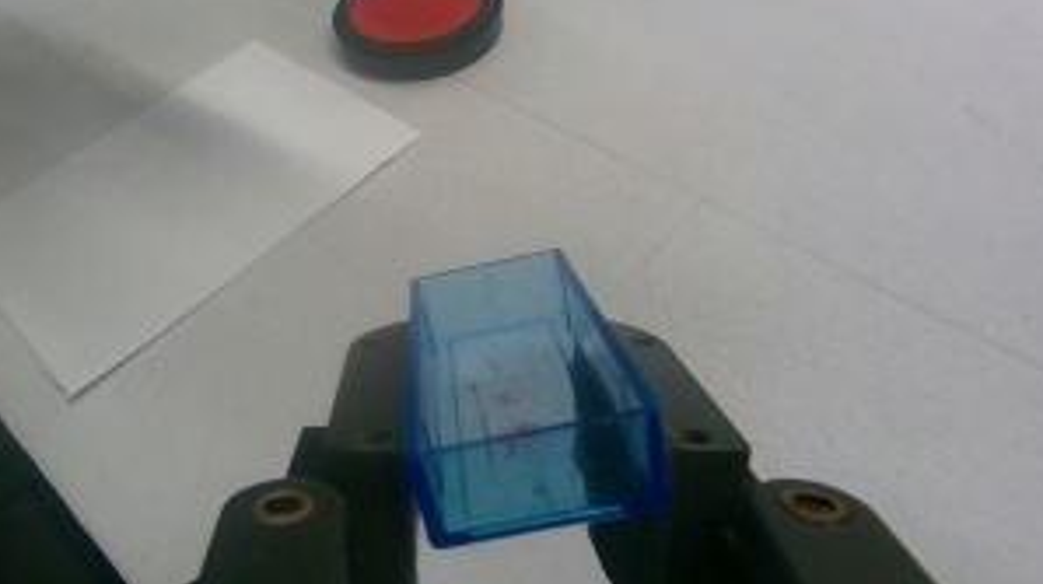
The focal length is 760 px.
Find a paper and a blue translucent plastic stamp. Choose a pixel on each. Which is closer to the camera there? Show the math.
Paper: pixel (120, 239), depth ~ 26.8 cm
Blue translucent plastic stamp: pixel (533, 452), depth ~ 7.5 cm
Depths: 7.5 < 26.8
Closer to the camera: blue translucent plastic stamp
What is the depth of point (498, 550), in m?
0.188
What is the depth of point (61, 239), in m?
0.272
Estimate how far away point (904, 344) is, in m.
0.205
